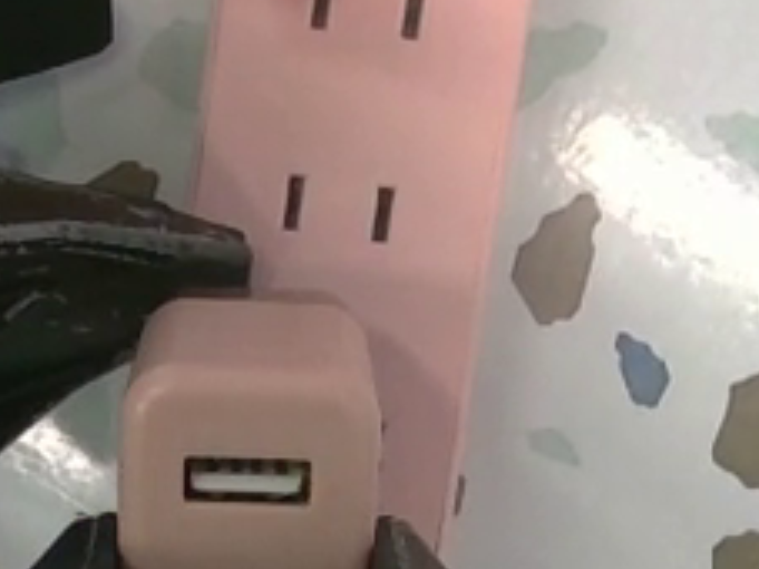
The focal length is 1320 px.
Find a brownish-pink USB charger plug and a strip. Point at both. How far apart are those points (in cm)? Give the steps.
Brownish-pink USB charger plug: at (242, 527), depth ≈ 12.9 cm
Strip: at (416, 8), depth ≈ 17.8 cm
Gap in the image plane ≈ 6.9 cm
Depth gap = 17.8 - 12.9 = 4.9 cm
Distance = √(gap in the image plane² + depth gap²) = √(6.9² + 4.9²) = 8.5 cm
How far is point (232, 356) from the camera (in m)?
0.13
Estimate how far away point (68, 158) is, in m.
0.22
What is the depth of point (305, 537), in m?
0.13
